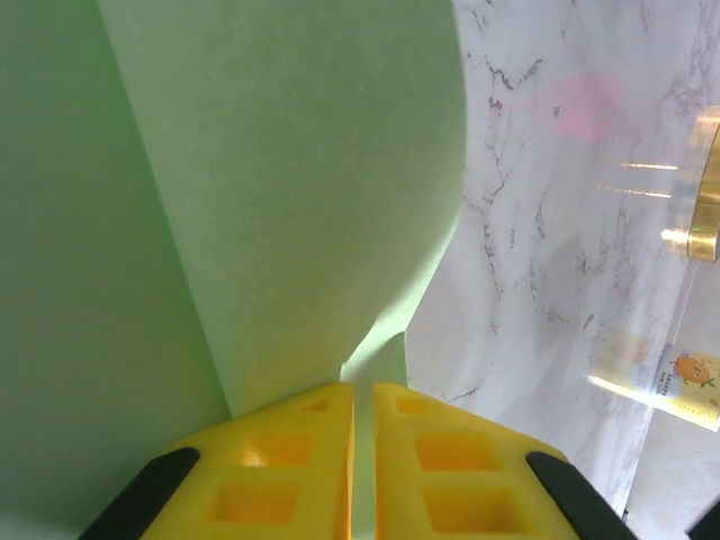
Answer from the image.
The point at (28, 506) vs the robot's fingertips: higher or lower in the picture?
The point at (28, 506) is lower in the picture.

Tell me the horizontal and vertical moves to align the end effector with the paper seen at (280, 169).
You'd go 1.3 centimeters to the left and 5.2 centimeters up.

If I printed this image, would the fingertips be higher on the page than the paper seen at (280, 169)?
No.

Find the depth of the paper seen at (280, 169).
About 6.9 centimeters.

